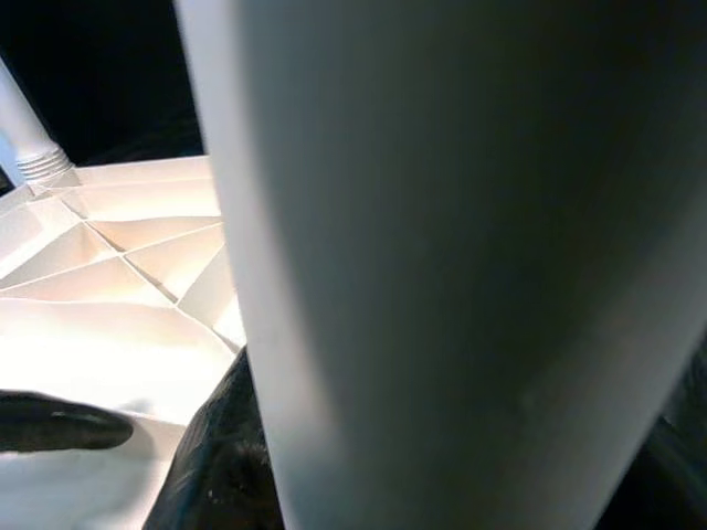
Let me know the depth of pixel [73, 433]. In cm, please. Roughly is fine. Somewhere near 17 centimetres.
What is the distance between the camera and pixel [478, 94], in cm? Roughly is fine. Somewhere near 4 centimetres.
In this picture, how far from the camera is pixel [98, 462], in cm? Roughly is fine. Somewhere near 19 centimetres.
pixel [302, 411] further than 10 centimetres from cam No.
